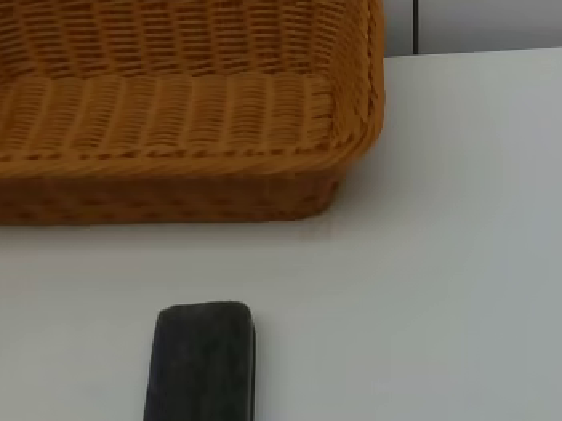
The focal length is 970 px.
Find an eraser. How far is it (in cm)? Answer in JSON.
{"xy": [197, 399], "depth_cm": 45.0}
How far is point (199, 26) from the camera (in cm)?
63.8
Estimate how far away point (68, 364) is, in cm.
49.1
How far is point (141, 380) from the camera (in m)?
0.48
